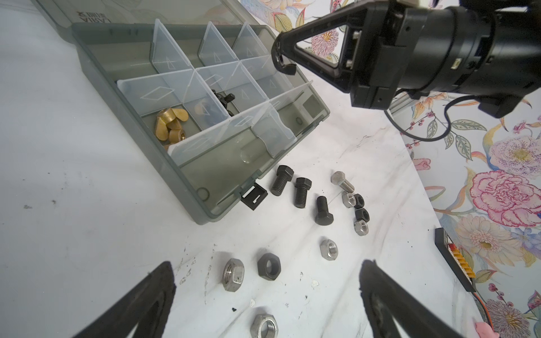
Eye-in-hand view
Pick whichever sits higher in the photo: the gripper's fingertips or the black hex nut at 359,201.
The black hex nut at 359,201 is higher in the photo.
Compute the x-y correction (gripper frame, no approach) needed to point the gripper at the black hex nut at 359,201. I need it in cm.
Aligning the claw with the black hex nut at 359,201 in the tool frame takes 18.5 centimeters right and 14.1 centimeters down.
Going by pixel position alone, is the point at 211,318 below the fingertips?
Yes.
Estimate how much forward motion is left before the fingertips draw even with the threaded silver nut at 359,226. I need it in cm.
19.2 centimeters along the approach axis.
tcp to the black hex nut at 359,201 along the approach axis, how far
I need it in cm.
Estimated 24.0 centimeters.
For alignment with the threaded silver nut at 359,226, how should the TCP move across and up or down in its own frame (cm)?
It's 16.7 centimeters right and 15.6 centimeters down in the gripper's frame.
